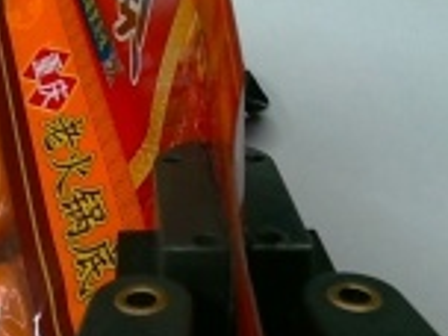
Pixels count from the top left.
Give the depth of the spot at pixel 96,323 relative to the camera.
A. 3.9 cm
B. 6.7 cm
B.
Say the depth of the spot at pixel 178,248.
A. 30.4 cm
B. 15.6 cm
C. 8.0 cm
C.
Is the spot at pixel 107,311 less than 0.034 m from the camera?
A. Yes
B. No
B.
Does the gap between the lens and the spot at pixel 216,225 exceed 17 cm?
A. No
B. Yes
A.
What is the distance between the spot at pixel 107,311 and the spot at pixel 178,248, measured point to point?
1.4 cm
